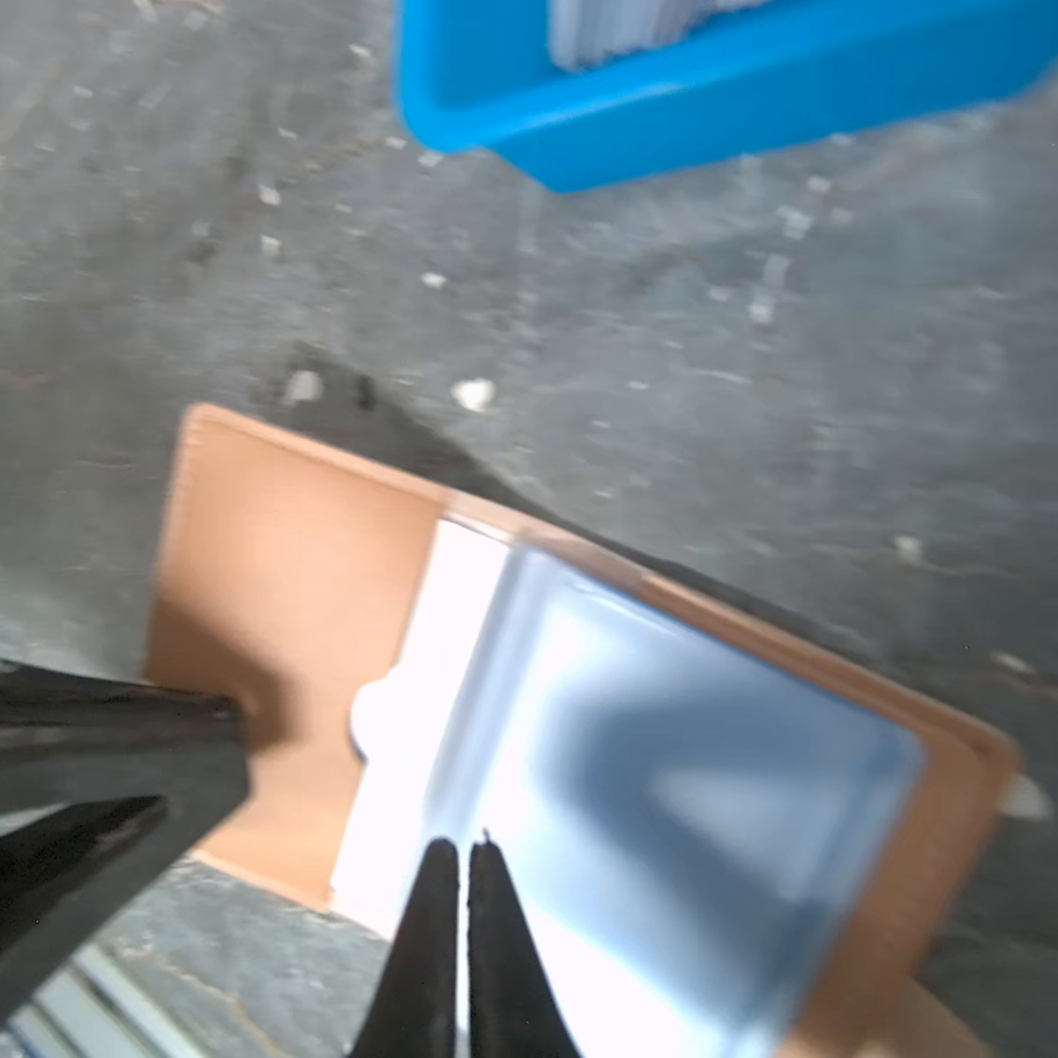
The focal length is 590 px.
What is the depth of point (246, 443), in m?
0.144
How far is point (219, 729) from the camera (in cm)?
12.3
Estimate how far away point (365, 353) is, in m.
0.148
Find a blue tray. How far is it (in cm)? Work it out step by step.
Location: (767, 97)
Endpoints: (398, 95), (1004, 95)
Size in pixels = 1004 - 398 = 606 px
Physical size ≈ 8.9 cm
Depth = focal length · physical size / size in pixels = 590 · 8.9 / 606 = 8.7 cm
